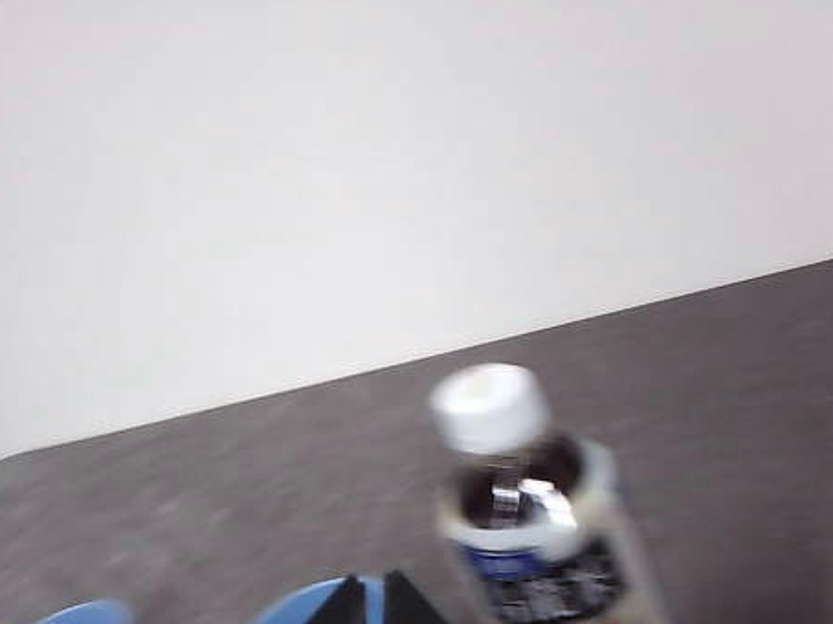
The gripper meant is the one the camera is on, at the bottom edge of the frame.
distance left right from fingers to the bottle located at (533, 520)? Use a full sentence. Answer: The left/right gap between the gripper fingers and the bottle located at (533, 520) measures 0.049 m right.
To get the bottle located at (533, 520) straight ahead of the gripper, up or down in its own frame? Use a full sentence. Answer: In the tool frame, the vertical direction toward the bottle located at (533, 520) is down.
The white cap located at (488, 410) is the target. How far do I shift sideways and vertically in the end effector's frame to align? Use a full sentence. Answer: To line the gripper up with the white cap located at (488, 410) in its own frame, it should move 0.036 m right and 0.022 m down.
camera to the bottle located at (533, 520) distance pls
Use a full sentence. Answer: In this image, the depth of the bottle located at (533, 520) is roughly 0.256 m.
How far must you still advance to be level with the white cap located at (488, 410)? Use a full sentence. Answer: Moving straight along its axis, the tool tip reaches the level of the white cap located at (488, 410) after 0.133 m.
